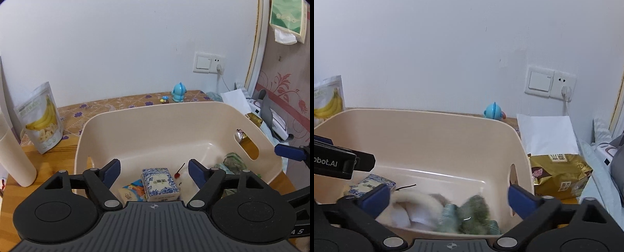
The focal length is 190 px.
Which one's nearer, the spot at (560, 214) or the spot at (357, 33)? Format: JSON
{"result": "spot at (560, 214)"}
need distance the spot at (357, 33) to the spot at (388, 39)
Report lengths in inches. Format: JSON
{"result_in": 4.5}
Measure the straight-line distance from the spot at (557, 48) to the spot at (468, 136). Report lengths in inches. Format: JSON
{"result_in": 16.6}
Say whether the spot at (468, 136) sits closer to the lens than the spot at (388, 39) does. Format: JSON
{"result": true}
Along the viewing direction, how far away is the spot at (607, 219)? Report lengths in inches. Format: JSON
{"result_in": 2.5}
